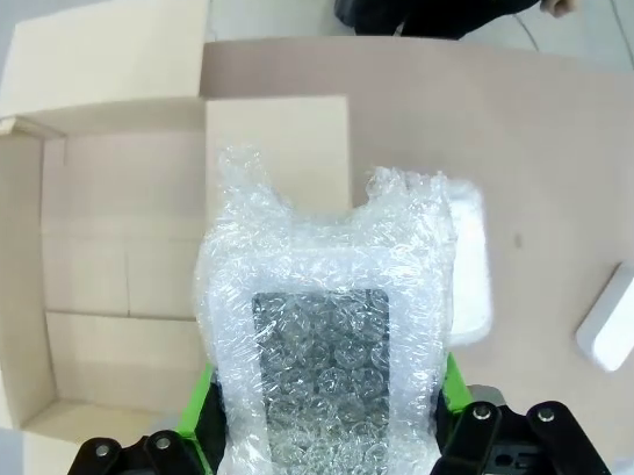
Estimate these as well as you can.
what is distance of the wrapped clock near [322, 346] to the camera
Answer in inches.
about 4.5in
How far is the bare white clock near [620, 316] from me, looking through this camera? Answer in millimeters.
about 415mm
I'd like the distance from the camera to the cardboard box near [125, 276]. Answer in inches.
about 17.6in
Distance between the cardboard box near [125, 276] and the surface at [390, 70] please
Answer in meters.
about 0.383m
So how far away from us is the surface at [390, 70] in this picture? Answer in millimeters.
about 444mm
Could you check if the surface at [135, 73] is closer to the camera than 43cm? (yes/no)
yes
